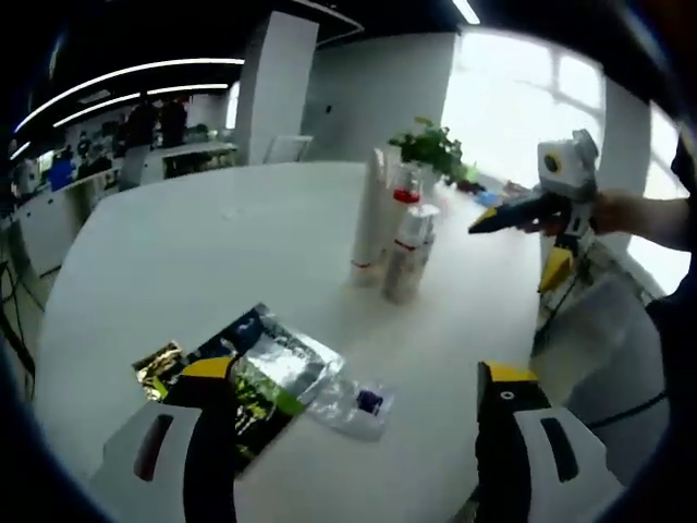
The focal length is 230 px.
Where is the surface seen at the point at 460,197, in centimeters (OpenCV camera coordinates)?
(55.6, -32.4, 108.6)

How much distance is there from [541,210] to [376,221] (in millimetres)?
218

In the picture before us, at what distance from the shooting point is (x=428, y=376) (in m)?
0.21

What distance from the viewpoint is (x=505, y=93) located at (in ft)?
4.92

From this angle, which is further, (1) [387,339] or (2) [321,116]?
(2) [321,116]

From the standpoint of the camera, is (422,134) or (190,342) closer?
(190,342)

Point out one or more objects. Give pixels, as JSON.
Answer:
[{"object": "group", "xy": [395, 226]}]

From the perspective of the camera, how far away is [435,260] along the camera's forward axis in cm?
42.7

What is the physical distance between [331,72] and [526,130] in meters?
2.91

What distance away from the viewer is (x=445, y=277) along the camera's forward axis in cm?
38.3

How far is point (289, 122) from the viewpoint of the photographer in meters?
2.52

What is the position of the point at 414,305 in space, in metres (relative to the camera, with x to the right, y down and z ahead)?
(0.083, 0.063, 0.305)

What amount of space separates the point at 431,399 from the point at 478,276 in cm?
29.6

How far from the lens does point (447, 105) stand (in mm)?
1990

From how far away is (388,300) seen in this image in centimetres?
30.8

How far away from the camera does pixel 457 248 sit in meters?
0.50

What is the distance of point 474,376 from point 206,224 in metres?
0.52

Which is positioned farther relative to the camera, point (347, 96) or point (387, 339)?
point (347, 96)
